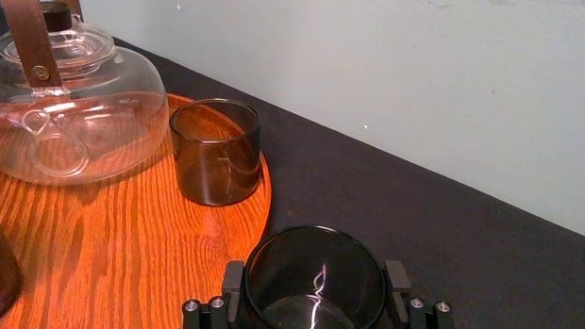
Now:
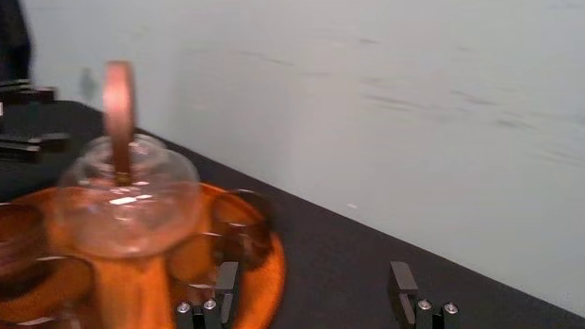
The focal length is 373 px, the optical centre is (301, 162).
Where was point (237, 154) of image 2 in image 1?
[226, 65]
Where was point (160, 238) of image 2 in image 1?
[111, 161]
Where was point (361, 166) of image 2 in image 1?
[379, 76]
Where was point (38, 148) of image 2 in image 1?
out of view
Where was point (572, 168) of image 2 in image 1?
out of view
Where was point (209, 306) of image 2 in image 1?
on the gripper
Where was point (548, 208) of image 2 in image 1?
out of view
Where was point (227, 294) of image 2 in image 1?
on the gripper
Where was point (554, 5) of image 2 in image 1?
out of view
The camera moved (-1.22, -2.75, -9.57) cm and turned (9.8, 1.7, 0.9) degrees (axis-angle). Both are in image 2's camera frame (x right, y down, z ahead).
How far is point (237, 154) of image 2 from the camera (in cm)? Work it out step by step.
In image 1: (226, 65)
Lens distortion: small
Corrected for the turn = (226, 65) rotated by (-9.8, -1.7, -0.9) degrees = (216, 132)
Shift in y = 132 - 154 = -22 px
Pixels from centre = 132 - 162 = -30 px
Depth = (focal length * move down - pixels from centre * move ahead) / shift = (373 * (-2.75) - (-30) * (-9.57)) / (-22) = (-1025.75 - 287.1) / (-22) = -1312.85 / (-22) = 59.7 cm
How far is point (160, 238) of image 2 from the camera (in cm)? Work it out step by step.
In image 1: (111, 161)
Lens distortion: small
Corrected for the turn = (111, 161) rotated by (-9.8, -1.7, -0.9) degrees = (94, 229)
Shift in x = 94 - 160 = -66 px
Pixels from centre = 94 - 301 = -207 px
Depth = (focal length * move right - pixels from centre * move ahead) / shift = (373 * (-1.22) - (-207) * (-9.57)) / (-66) = (-455.06 - 1980.99) / (-66) = -2436.05 / (-66) = 36.9 cm
